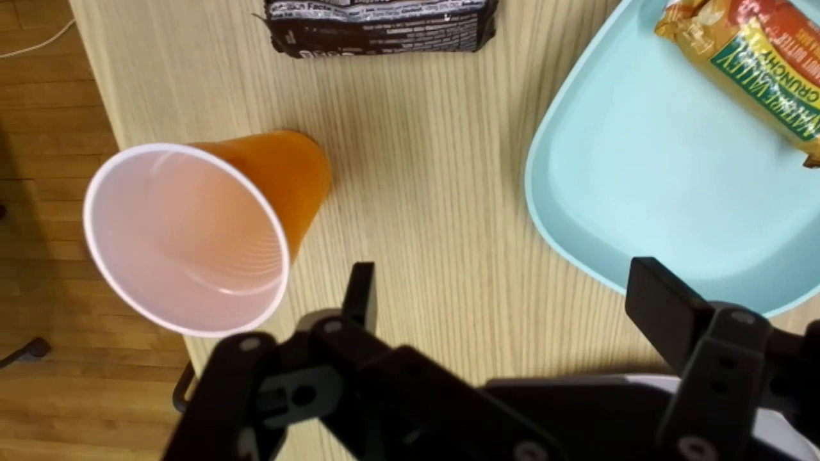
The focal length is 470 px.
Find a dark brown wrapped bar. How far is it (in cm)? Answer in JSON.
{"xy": [384, 29], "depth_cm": 23.9}
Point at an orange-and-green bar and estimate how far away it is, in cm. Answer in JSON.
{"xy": [769, 76], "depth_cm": 23.2}
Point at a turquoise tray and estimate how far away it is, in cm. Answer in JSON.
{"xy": [641, 178], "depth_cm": 28.0}
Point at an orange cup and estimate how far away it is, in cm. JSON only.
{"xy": [297, 178], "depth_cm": 24.2}
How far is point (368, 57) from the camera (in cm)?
27.4
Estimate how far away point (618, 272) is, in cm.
29.8
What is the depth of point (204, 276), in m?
0.24
